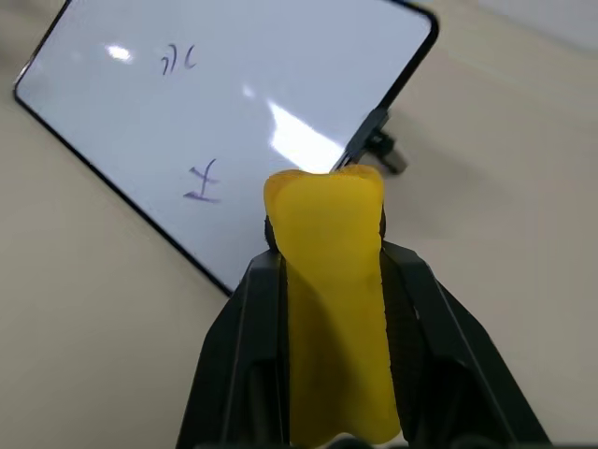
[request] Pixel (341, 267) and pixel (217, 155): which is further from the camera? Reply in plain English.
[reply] Seen from the camera, of pixel (341, 267) and pixel (217, 155) the further one is pixel (217, 155).
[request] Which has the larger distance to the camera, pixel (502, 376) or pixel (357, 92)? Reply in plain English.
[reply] For pixel (502, 376) versus pixel (357, 92), the deeper object is pixel (357, 92).
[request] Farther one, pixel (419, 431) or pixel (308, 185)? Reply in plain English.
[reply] Checking pixel (419, 431) against pixel (308, 185), the farther from the camera turns out to be pixel (308, 185).
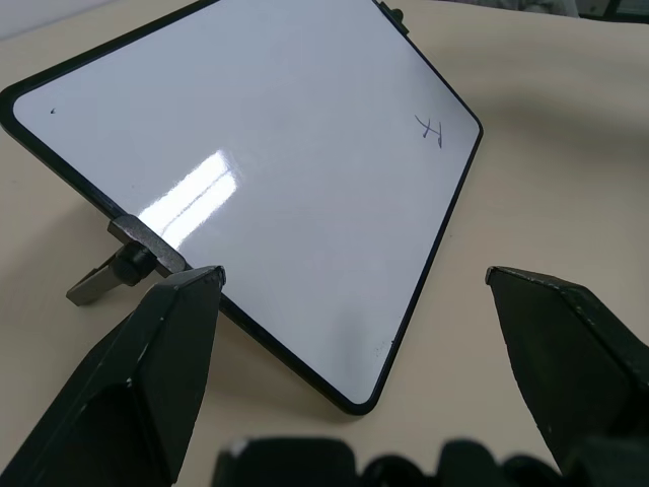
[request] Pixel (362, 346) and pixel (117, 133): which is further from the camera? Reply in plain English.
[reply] Seen from the camera, of pixel (362, 346) and pixel (117, 133) the further one is pixel (362, 346).
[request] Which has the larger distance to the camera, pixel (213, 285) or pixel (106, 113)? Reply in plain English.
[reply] For pixel (213, 285) versus pixel (106, 113), the deeper object is pixel (106, 113).
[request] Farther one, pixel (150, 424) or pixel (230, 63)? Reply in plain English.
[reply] Checking pixel (150, 424) against pixel (230, 63), the farther from the camera turns out to be pixel (230, 63).
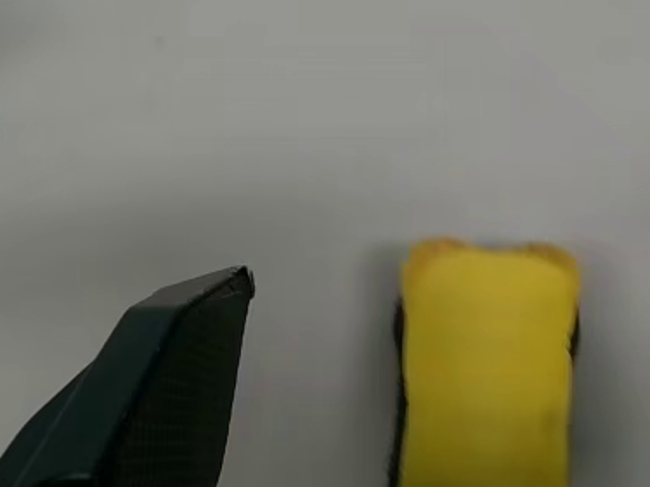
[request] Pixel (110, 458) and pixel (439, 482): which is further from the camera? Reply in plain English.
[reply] Seen from the camera, of pixel (110, 458) and pixel (439, 482) the further one is pixel (439, 482).
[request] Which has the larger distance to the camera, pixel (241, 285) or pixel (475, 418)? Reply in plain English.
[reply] For pixel (241, 285) versus pixel (475, 418), the deeper object is pixel (475, 418).
